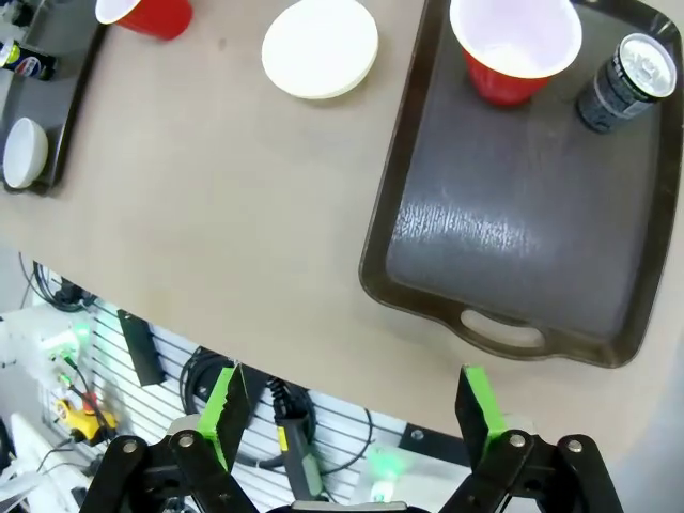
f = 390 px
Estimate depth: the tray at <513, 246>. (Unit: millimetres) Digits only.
343

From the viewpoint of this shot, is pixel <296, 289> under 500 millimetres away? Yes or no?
yes

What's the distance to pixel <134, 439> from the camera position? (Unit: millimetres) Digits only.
89

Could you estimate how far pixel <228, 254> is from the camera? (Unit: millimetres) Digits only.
416

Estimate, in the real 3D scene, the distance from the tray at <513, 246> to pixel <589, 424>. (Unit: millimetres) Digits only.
216

